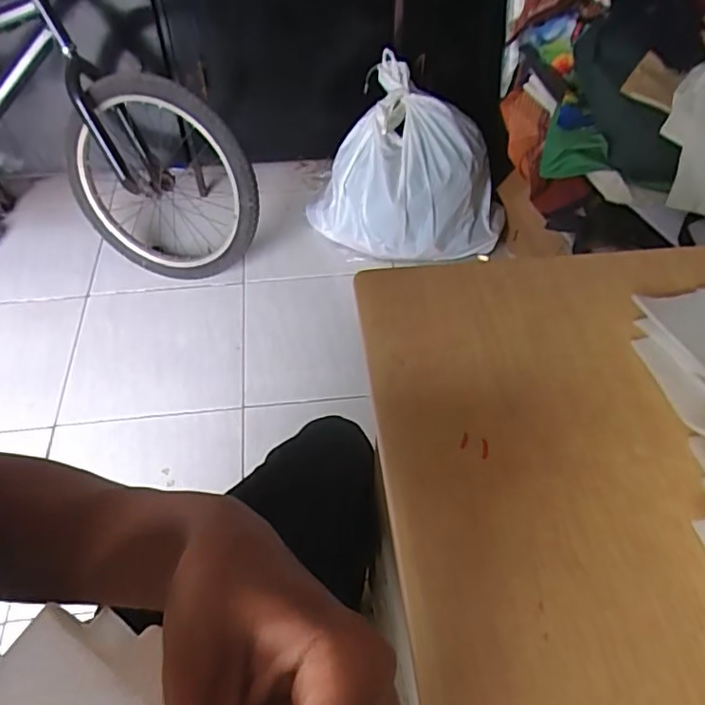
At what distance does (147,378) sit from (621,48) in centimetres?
121.7

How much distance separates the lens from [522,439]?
360 millimetres

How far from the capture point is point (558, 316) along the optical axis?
0.422 m

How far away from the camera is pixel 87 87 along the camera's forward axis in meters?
1.204

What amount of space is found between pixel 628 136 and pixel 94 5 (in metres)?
1.102

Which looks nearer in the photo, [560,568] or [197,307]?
[560,568]

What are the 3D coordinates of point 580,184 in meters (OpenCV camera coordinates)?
(0.427, -0.315, 1.087)

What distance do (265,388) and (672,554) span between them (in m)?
1.083

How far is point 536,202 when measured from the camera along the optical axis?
1.147 m

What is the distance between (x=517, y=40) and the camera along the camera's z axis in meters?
1.259

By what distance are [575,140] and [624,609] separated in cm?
95.6

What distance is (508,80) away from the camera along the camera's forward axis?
138.6 cm

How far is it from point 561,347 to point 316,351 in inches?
40.05

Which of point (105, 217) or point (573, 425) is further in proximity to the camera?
point (105, 217)

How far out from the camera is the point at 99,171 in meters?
1.372

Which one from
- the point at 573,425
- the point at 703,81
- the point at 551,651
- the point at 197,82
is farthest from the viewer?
the point at 197,82

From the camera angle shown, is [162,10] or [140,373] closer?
[162,10]

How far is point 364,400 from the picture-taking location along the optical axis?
1.306 meters

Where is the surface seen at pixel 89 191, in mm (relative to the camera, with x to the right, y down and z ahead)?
(-655, -400, 1445)

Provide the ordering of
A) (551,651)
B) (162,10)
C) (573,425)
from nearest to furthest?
(551,651), (573,425), (162,10)

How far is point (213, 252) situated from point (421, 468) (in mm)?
1226

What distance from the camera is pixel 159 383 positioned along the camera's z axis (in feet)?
4.689

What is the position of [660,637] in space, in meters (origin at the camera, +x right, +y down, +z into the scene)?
(0.152, 0.141, 0.287)
